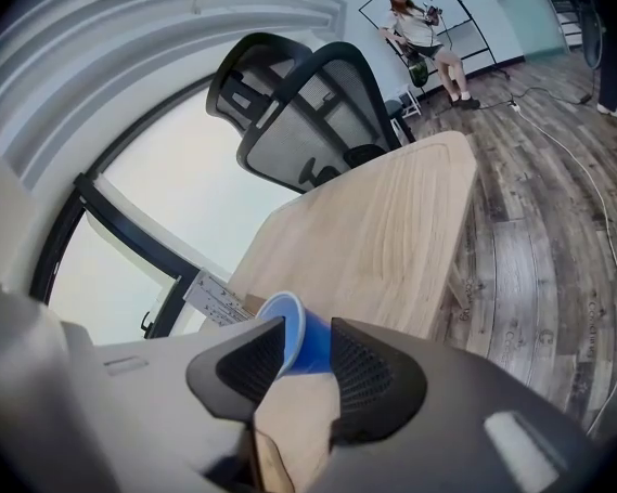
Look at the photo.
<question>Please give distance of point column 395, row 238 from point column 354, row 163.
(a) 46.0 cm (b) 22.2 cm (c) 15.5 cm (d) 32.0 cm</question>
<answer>a</answer>
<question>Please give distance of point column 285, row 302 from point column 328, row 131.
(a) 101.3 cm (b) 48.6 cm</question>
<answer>b</answer>
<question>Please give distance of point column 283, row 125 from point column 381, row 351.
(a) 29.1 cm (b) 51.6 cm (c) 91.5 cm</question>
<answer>b</answer>
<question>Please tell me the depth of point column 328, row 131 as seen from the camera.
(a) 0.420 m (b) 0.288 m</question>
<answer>a</answer>
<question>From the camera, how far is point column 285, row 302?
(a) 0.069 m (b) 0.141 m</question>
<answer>b</answer>
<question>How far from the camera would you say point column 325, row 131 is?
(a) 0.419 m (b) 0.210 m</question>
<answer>a</answer>
